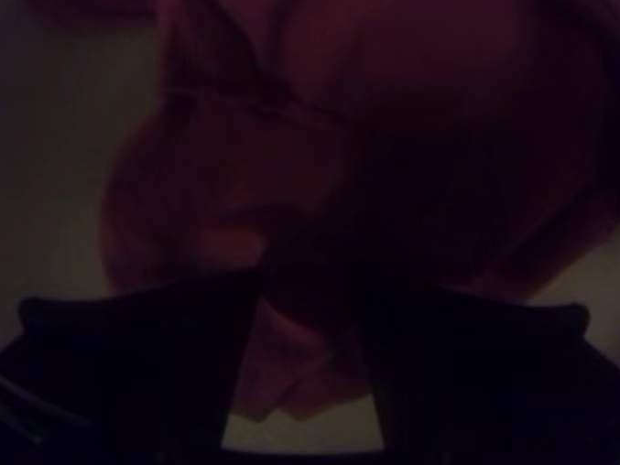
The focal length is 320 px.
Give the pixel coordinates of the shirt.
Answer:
(234, 167)

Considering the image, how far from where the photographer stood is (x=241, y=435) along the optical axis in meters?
0.14

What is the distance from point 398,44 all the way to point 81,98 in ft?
0.57

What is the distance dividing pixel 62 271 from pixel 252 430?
0.451ft

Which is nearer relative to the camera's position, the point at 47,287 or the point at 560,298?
the point at 560,298

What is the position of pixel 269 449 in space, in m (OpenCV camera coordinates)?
(-0.020, 0.116, 0.136)

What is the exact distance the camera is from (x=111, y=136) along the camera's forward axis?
136 mm

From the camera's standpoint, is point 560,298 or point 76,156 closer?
point 560,298

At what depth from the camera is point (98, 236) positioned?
135mm

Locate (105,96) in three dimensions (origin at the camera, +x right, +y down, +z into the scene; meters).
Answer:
(-0.114, -0.072, 0.136)

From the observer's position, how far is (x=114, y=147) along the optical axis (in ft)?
0.45

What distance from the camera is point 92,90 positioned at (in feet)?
0.45

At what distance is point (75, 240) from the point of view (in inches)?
5.53

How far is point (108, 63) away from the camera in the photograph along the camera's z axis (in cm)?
13.5

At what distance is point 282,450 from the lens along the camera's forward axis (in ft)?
0.44

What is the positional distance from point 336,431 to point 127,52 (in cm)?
22.9

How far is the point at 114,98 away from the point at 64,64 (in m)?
0.07
